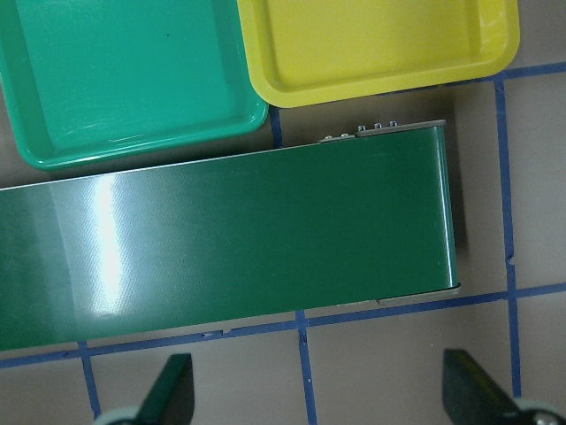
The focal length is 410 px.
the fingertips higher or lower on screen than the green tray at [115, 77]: Lower
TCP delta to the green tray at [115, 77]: Left: 7.3 inches, up: 6.5 inches, forward: 10.9 inches
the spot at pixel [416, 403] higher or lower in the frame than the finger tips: Lower
